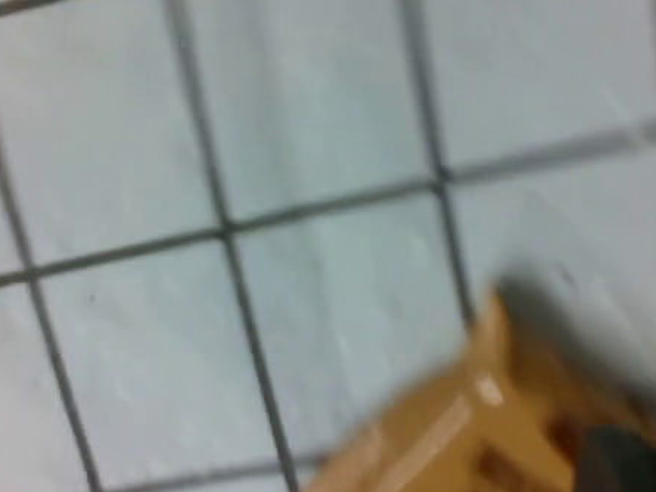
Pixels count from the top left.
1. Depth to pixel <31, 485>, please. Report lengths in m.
0.180 m.
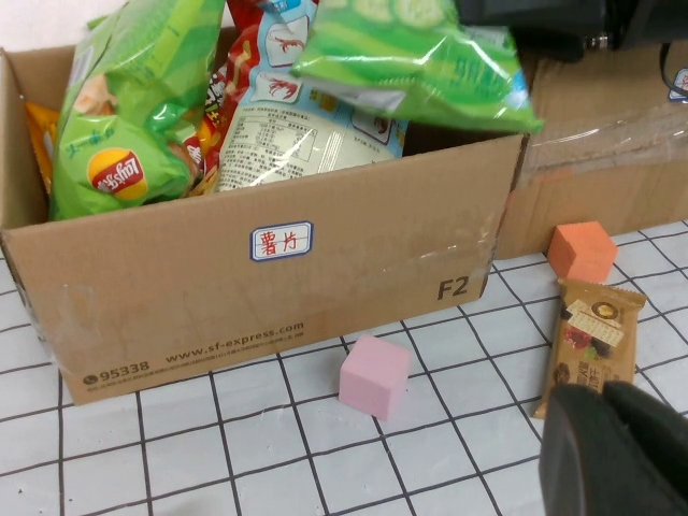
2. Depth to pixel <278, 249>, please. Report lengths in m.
0.389 m.
